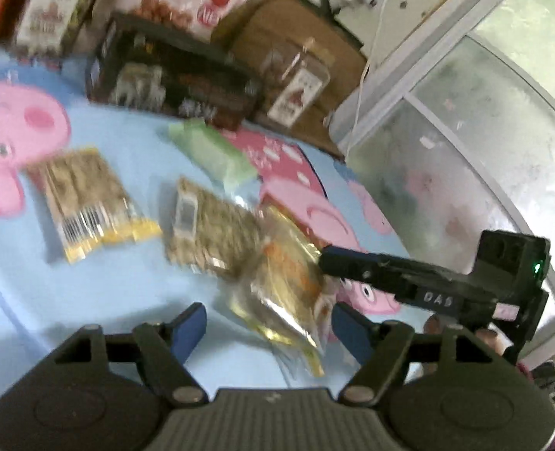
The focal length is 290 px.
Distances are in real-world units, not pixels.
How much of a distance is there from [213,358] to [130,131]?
0.204 meters

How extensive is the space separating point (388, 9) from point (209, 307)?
2.400ft

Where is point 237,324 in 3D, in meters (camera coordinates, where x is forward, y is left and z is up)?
(0.171, 0.025, -0.061)

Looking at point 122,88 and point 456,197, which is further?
point 456,197

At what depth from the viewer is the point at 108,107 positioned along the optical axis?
22.8 centimetres

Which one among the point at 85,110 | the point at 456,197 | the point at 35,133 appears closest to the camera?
the point at 35,133

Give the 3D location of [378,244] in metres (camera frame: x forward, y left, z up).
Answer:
(0.435, -0.159, -0.028)

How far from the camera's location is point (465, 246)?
1.772 ft

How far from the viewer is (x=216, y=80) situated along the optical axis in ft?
0.931

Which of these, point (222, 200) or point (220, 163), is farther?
point (220, 163)

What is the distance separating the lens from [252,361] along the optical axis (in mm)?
158

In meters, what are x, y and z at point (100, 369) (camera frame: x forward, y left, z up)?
(0.060, 0.047, -0.038)

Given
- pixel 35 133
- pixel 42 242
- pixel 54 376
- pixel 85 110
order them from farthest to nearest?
pixel 85 110 > pixel 35 133 > pixel 42 242 > pixel 54 376

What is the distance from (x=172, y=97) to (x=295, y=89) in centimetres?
21.6

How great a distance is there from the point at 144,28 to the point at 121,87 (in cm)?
6.4

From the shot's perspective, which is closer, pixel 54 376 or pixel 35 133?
pixel 54 376

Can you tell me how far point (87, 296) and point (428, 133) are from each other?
711mm

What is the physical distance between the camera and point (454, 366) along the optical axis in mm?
61

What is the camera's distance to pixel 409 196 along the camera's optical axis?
638 millimetres

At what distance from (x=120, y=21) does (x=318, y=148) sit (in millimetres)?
457

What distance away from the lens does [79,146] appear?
17.5cm

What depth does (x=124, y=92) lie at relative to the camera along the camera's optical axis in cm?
23.0

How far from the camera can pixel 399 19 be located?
54.3 centimetres
